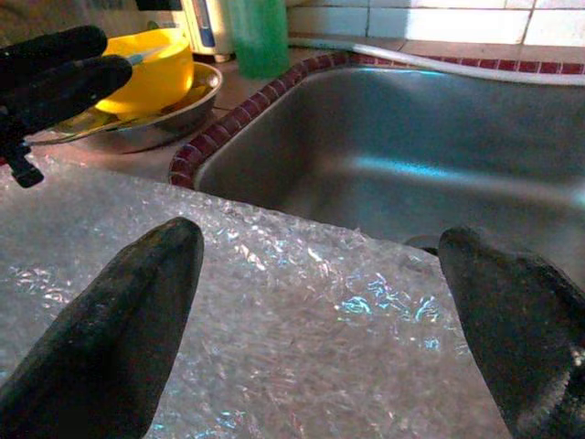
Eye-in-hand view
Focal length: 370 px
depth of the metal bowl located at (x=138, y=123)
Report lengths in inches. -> 11.2 in.
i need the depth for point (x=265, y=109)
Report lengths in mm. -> 380 mm.
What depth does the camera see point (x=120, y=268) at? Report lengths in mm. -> 72 mm.
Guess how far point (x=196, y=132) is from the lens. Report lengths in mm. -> 320 mm.
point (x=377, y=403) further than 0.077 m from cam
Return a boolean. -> True
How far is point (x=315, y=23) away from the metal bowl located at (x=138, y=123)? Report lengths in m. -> 0.351 m.
